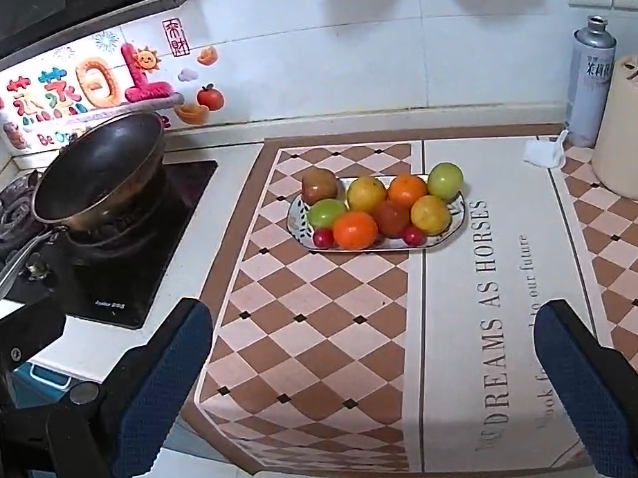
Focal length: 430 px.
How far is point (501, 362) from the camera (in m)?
0.47
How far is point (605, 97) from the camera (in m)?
0.68
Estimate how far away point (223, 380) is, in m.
0.49
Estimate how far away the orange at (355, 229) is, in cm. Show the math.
Real size ~ 6.0 cm
Opposite edges: (333, 235), (376, 225)
Size in the image = sqrt((376 - 333)**2 + (235 - 225)**2) = 44 px
Depth = focal length * real size / size in the image = 430 * 6.0 / 44 = 58.6 cm
